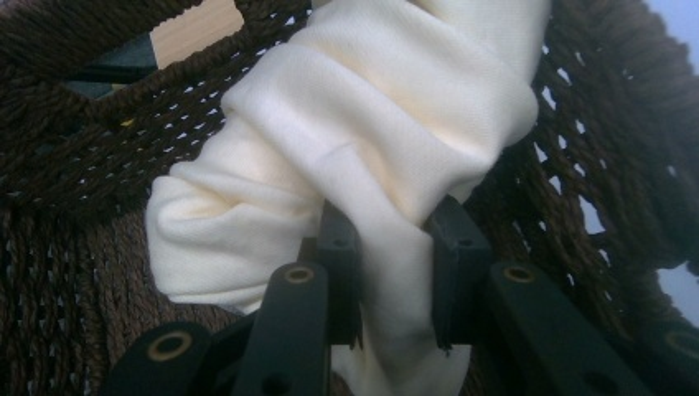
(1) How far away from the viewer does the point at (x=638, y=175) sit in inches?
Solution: 3.5 inches
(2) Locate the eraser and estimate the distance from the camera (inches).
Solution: not in frame
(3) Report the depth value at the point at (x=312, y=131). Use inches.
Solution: 3.6 inches
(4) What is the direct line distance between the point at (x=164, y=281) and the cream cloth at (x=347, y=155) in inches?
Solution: 2.5 inches
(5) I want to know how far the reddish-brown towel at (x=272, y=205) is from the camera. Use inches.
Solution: not in frame
